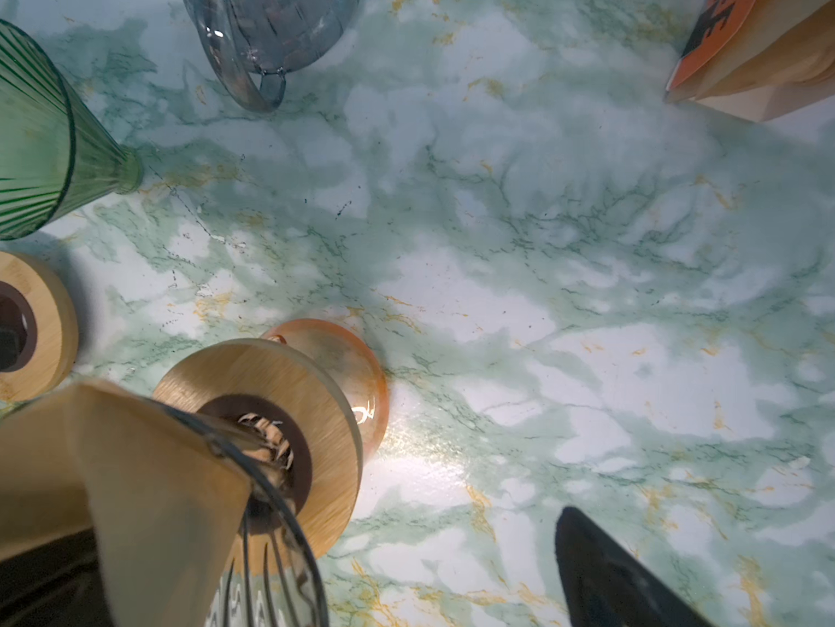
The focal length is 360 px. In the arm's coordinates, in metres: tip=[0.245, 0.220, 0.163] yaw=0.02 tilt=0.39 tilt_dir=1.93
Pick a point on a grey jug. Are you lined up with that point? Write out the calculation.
Grey jug: pixel (268, 37)
Going straight down, the gripper lands at: (403, 375)
Offset right in the image ≈ -0.069 m
Offset up in the image ≈ 0.178 m
Image right, in the arm's axes = (cos(yaw), sin(yaw)) = (cos(0.02), sin(0.02)) = (1.000, 0.020)
Image up, in the arm's axes = (-sin(yaw), cos(yaw)) = (-0.020, 1.000)
Move = offset right · image right + offset up · image up = -0.069 · (1.000, 0.020) + 0.178 · (-0.020, 1.000) = (-0.073, 0.177) m
Target = tip + move = (0.245, 0.220) + (-0.073, 0.177) = (0.172, 0.397) m
Distance to move = √((-0.073)² + 0.177²) = 0.191 m
Lined up (within 0.02 m)? 0.191 ≥ 0.02, so no
